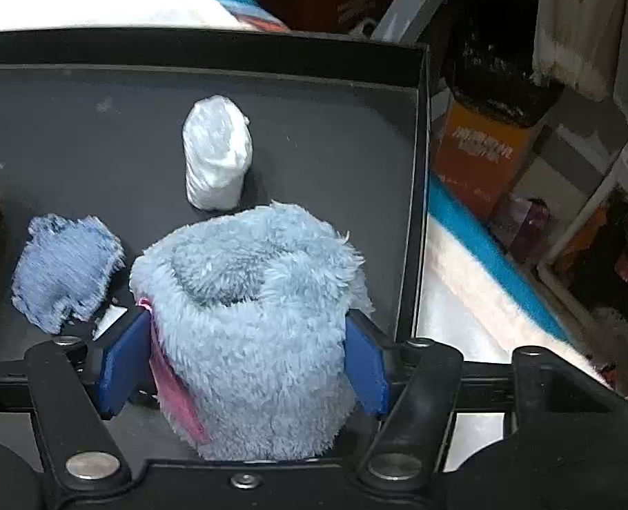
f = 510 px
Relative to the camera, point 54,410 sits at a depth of 0.068 metres.
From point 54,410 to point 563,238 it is 0.678 metres.
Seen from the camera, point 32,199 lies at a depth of 0.254 metres.
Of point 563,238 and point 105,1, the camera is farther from point 563,238.
